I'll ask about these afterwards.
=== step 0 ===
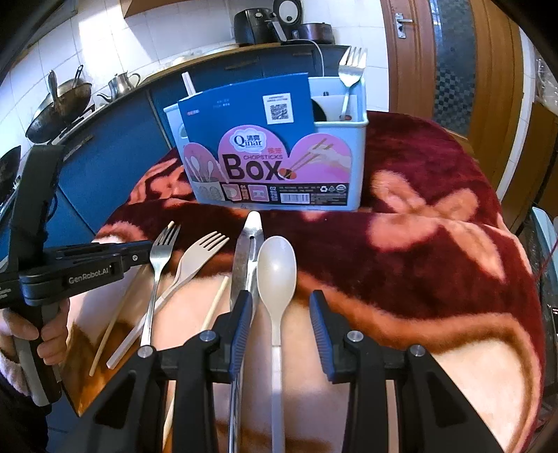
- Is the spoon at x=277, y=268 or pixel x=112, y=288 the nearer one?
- the spoon at x=277, y=268
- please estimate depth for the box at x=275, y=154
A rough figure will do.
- 6 inches
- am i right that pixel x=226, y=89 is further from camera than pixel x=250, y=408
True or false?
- true
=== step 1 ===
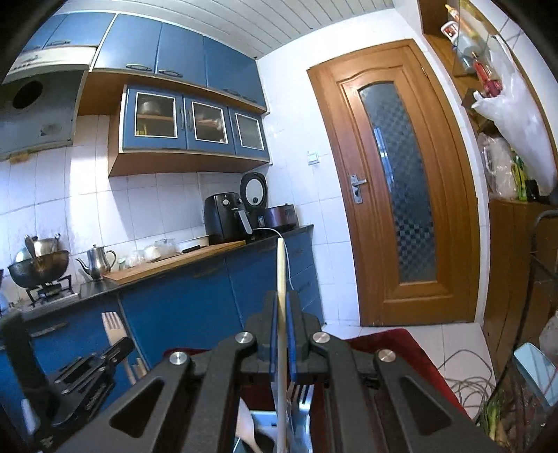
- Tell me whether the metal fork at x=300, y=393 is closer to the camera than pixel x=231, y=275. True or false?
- true
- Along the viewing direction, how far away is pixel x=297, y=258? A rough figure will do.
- 53 inches
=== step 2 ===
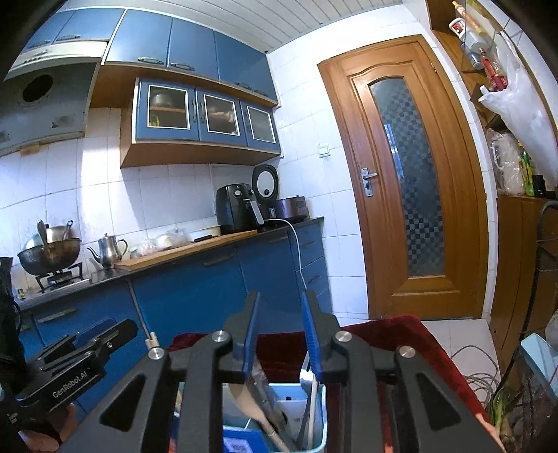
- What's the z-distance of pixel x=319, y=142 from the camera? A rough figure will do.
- 54 inches
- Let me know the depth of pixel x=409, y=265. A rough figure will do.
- 46 inches
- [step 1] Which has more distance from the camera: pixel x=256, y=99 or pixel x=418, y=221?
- pixel x=256, y=99
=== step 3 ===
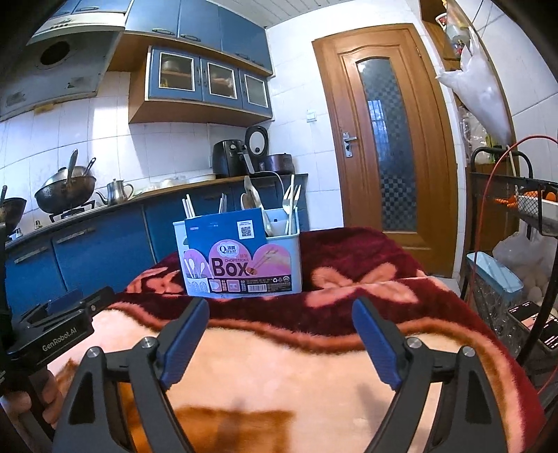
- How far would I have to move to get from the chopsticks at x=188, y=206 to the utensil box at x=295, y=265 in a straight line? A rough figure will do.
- 9 inches
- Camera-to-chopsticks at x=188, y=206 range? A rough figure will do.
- 14 inches
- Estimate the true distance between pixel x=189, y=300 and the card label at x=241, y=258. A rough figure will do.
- 4 inches
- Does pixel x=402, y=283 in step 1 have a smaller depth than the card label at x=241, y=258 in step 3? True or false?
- false
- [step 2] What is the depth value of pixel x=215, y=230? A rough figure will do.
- 44 inches
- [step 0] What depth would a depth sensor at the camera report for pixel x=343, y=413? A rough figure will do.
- 3 inches
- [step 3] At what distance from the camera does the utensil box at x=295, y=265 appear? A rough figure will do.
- 11 inches
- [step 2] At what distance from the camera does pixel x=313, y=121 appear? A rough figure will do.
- 53 inches
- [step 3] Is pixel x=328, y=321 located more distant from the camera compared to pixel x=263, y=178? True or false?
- false
